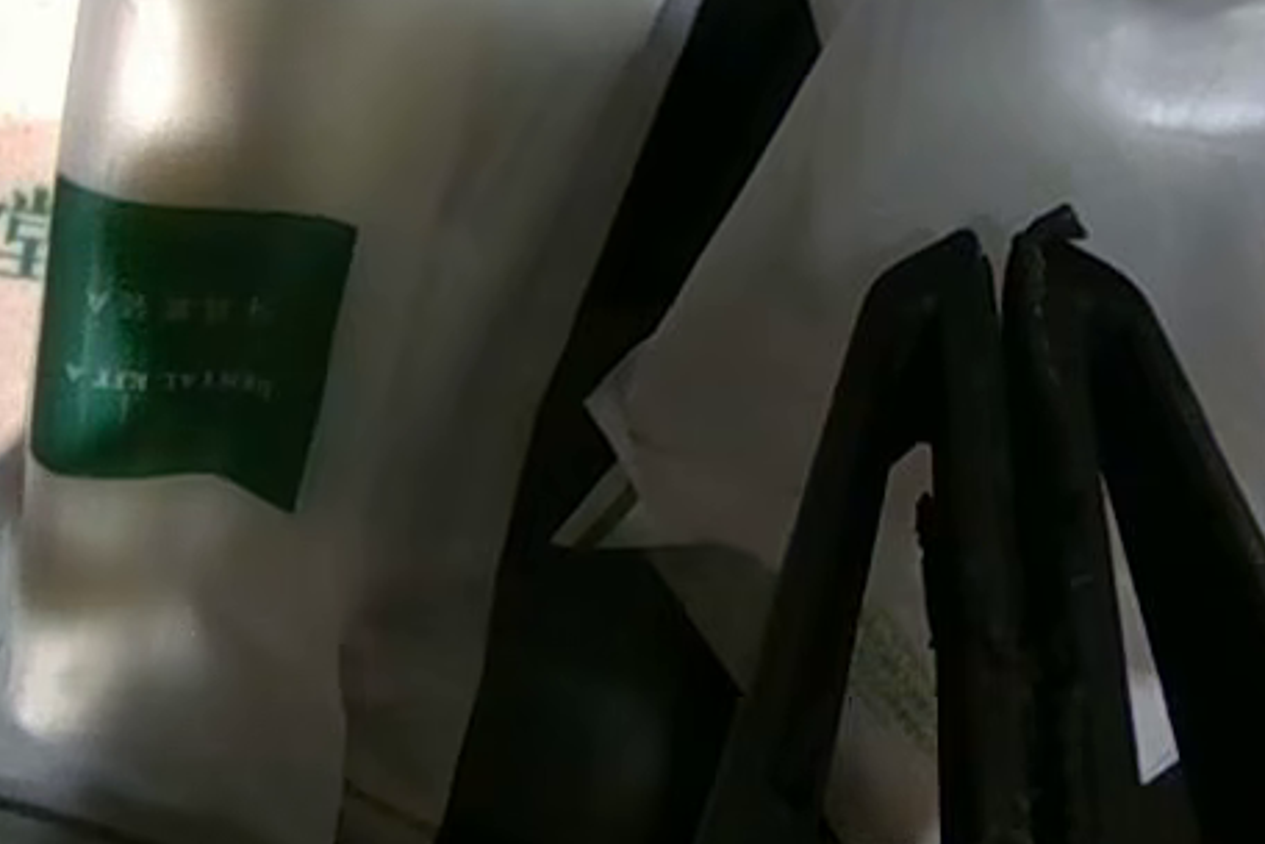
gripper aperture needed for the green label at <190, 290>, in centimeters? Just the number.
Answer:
2.5
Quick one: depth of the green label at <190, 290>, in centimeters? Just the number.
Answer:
16.1
